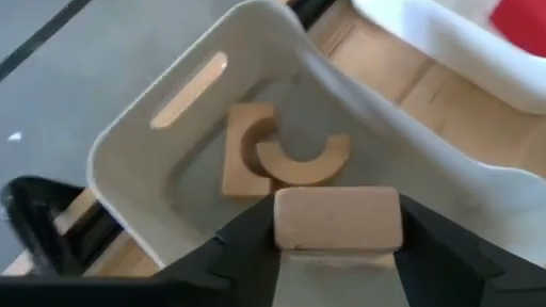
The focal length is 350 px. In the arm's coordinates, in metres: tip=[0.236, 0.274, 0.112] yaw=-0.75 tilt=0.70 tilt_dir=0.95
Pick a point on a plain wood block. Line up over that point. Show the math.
Plain wood block: pixel (336, 220)
Spot straight below the gripper: (341, 211)
Error right in the image ≈ -0.002 m
Error up in the image ≈ -0.006 m
Image right, in the arm's axes = (cos(yaw), sin(yaw)) = (cos(-0.75), sin(-0.75)) = (0.732, -0.682)
Image up, in the arm's axes = (-sin(yaw), cos(yaw)) = (0.682, 0.732)
Move = error right × image right + error up × image up = -0.002 × (0.732, -0.682) + (-0.006) × (0.682, 0.732) = (-0.006, -0.003) m
New position = tip + move = (0.236, 0.274) + (-0.006, -0.003) = (0.230, 0.271) m
Distance to move = √((-0.006)² + (-0.003)²) = 0.007 m
Lined up to begin with (within 0.02 m)? 0.007 < 0.02, so yes
